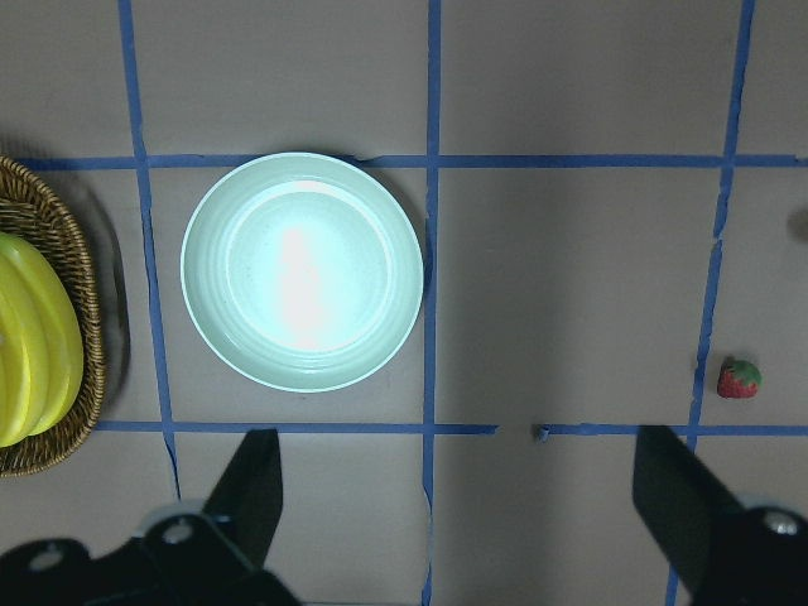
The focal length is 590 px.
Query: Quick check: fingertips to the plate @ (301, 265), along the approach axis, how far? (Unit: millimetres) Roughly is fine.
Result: 336
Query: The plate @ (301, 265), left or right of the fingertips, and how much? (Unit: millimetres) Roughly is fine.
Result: 113 to the left
